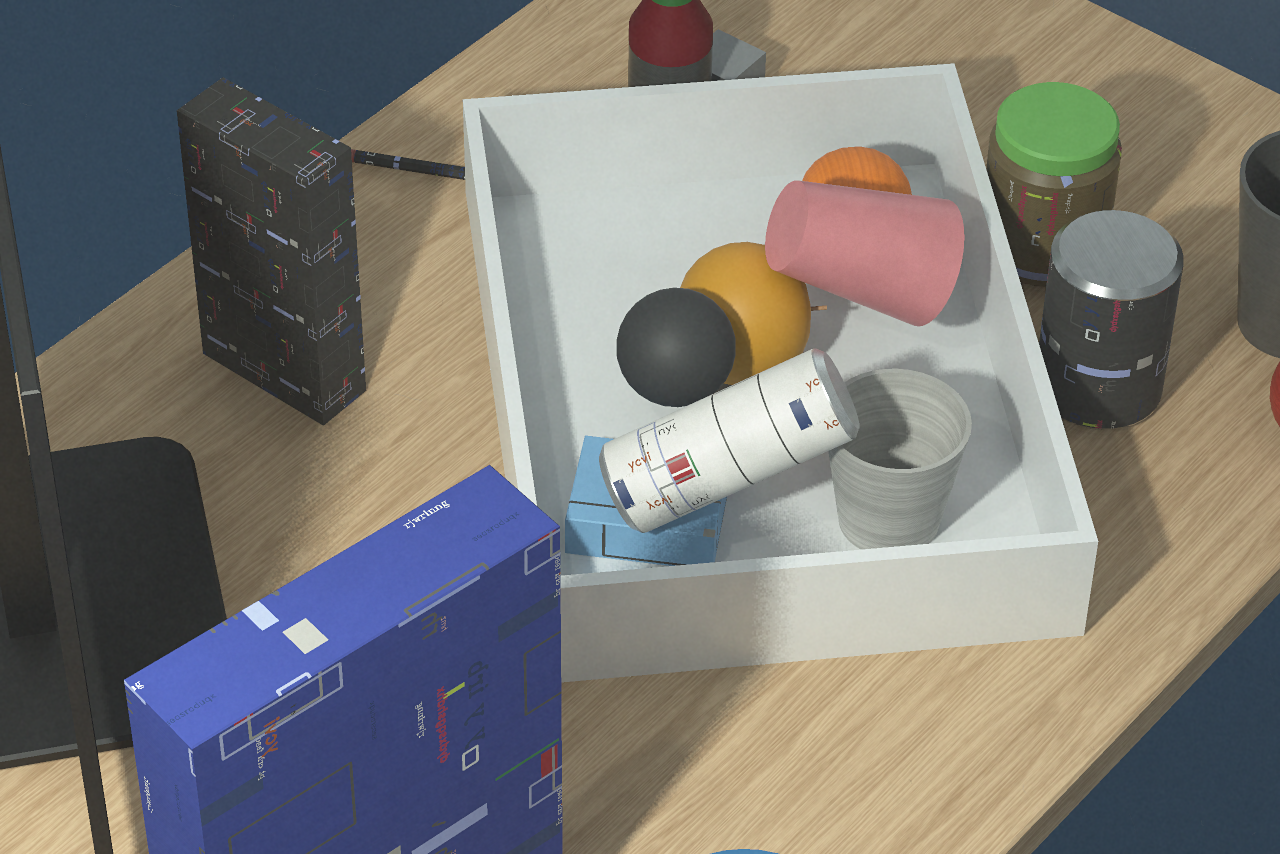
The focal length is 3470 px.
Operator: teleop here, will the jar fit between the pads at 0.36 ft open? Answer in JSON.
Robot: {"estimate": true}
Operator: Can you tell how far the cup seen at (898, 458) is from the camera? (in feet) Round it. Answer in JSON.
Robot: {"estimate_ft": 6}
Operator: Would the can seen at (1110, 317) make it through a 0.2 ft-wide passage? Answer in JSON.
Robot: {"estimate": false}
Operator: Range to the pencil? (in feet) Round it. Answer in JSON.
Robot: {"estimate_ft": 7}
